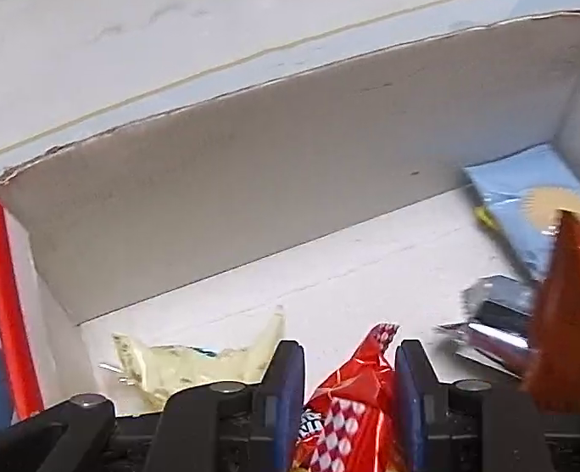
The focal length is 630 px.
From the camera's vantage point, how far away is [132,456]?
0.10 metres

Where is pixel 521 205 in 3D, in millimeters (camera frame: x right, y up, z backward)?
(112, 15, -295)

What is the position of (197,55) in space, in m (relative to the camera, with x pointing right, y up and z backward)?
(-0.060, 0.114, -0.393)

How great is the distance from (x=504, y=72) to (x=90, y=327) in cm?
22.5

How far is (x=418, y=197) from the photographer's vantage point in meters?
0.32

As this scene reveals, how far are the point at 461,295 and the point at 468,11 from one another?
0.739 ft

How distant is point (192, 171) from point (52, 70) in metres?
0.20

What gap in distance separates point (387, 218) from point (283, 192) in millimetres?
69

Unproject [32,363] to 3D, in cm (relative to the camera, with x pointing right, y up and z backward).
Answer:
(-7.8, -3.9, -17.9)

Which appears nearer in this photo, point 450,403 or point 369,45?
point 450,403

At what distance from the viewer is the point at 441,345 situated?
0.28 m

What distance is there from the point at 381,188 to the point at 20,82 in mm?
249

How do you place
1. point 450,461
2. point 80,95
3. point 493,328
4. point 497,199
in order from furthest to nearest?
1. point 80,95
2. point 497,199
3. point 493,328
4. point 450,461

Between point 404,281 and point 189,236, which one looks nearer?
point 189,236

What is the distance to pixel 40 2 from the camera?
430 mm

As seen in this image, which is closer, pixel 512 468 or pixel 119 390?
pixel 512 468

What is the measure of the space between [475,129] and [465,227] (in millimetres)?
53

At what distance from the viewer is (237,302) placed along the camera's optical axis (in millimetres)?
298

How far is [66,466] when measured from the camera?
0.257 ft

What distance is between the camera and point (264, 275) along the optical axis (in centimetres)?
30.6

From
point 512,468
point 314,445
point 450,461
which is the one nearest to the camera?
point 512,468

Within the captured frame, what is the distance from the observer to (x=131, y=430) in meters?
0.10

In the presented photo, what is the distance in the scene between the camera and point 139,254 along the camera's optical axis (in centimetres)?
27.0
